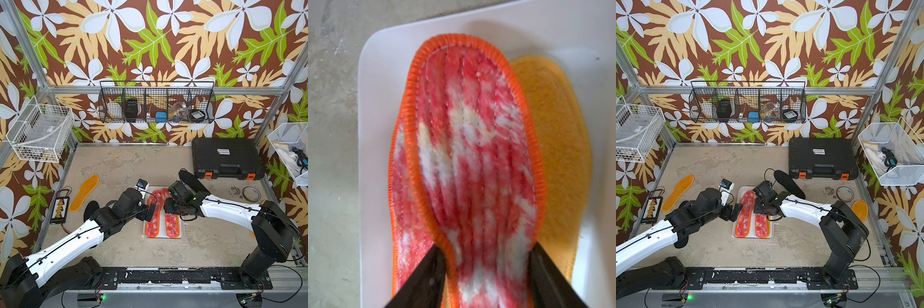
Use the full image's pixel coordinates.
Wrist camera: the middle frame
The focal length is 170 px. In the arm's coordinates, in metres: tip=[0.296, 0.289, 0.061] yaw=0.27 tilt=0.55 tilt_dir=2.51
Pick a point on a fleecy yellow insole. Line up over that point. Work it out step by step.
Fleecy yellow insole: pixel (559, 133)
Spot straight below the gripper: (485, 252)
Gap right in the image ≈ 0.036 m
Gap up in the image ≈ 0.063 m
Image right, in the arm's axes = (cos(yaw), sin(yaw)) = (cos(0.27), sin(0.27)) = (0.964, 0.267)
Image up, in the arm's axes = (-sin(yaw), cos(yaw)) = (-0.267, 0.964)
Move = gap right × image right + gap up × image up = 0.036 × (0.964, 0.267) + 0.063 × (-0.267, 0.964) = (0.018, 0.070) m
Target = tip + move = (0.296, 0.289) + (0.018, 0.070) = (0.314, 0.359) m
Distance to move = √(0.018² + 0.070²) = 0.072 m
Already lined up (within 0.02 m)? 0.072 ≥ 0.02, so no
